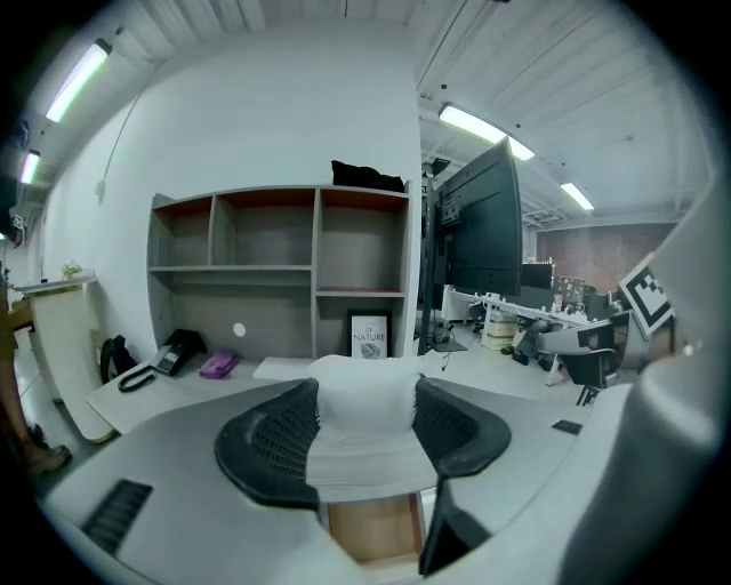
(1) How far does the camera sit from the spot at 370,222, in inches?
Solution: 21.7
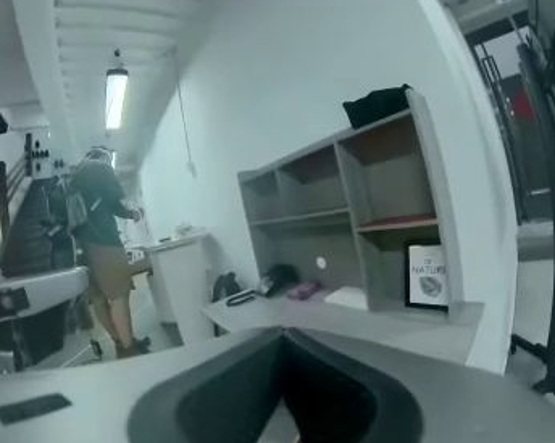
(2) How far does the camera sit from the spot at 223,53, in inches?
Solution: 50.1
